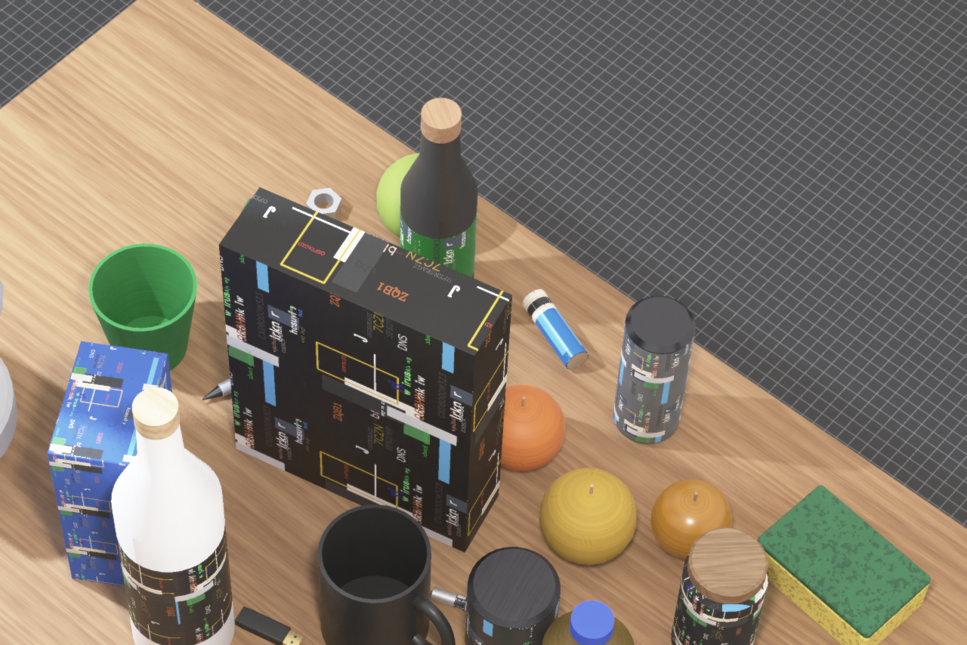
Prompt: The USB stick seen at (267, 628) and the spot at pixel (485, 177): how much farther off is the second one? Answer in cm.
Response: That's about 113 cm.

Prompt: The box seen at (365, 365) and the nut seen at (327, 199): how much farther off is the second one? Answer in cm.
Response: That's about 32 cm.

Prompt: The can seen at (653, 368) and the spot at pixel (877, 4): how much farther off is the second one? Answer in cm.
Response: That's about 128 cm.

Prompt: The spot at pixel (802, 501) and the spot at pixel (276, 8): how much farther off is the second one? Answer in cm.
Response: That's about 123 cm.

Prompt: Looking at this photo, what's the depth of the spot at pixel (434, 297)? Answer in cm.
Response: About 183 cm.

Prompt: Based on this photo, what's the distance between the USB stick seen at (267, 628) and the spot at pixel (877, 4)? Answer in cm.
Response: Approximately 158 cm.

